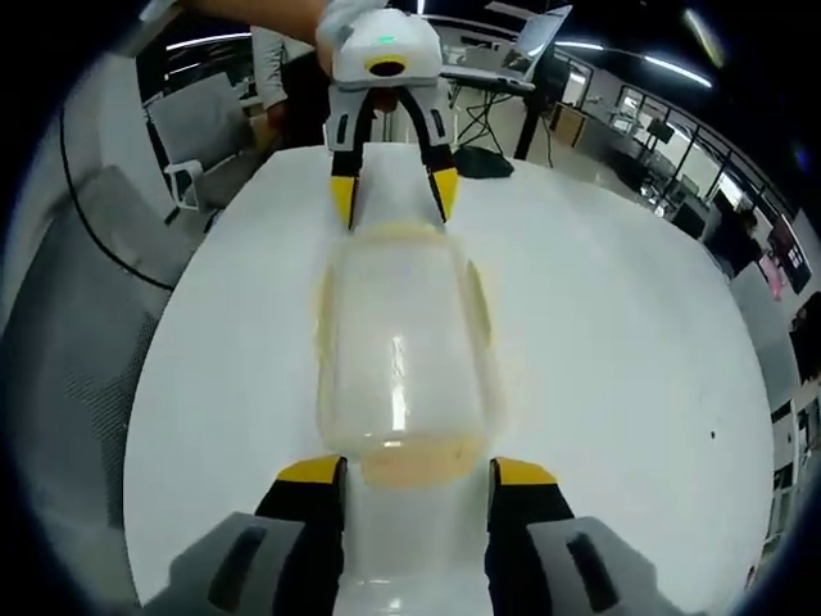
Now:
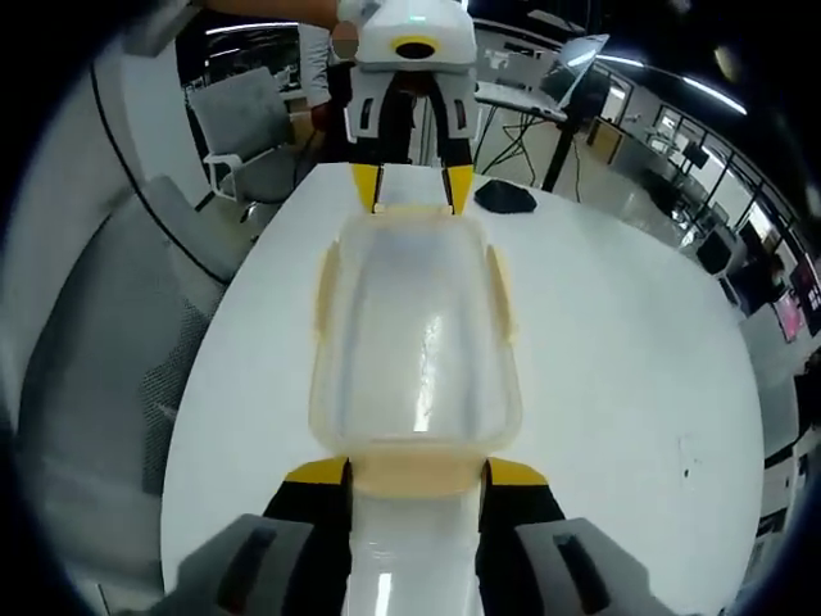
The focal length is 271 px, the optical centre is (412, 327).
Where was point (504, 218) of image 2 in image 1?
[481, 184]
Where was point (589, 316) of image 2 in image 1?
[587, 276]
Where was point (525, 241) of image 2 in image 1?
[506, 205]
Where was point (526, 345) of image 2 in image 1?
[527, 311]
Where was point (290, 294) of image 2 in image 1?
[244, 281]
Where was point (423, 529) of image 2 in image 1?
[436, 551]
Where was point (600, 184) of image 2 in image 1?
[567, 166]
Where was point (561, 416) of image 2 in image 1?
[580, 388]
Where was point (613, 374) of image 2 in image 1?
[624, 336]
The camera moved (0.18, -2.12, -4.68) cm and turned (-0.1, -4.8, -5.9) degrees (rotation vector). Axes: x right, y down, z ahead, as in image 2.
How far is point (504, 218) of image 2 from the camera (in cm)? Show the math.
Match in image 1: (481, 184)
Lens distortion: too large to triangulate
Depth by eye ≈ 35.5 cm
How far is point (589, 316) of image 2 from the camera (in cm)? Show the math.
Match in image 1: (587, 276)
Lens distortion: too large to triangulate
Depth by eye ≈ 27.6 cm
